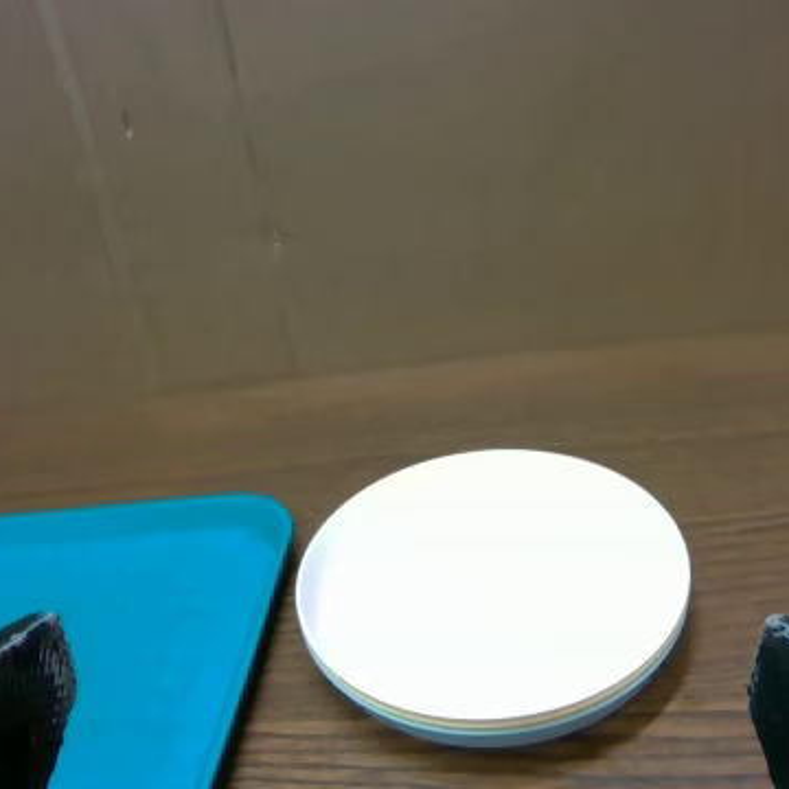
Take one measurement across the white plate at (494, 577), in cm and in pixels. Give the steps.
Real size ≈ 17.8 cm
Edges: (299, 588), (689, 588)
Size in pixels = 689 - 299 = 390 px
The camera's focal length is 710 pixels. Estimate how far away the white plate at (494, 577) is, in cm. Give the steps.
Depth = focal length * real size / size in pixels = 710 * 17.8 / 390 = 32.4 cm
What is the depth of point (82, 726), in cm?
31.8
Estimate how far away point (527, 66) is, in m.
0.527
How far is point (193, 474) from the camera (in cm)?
51.4
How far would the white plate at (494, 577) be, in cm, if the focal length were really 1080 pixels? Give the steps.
Depth = focal length * real size / size in pixels = 1080 * 17.8 / 390 = 49.3 cm
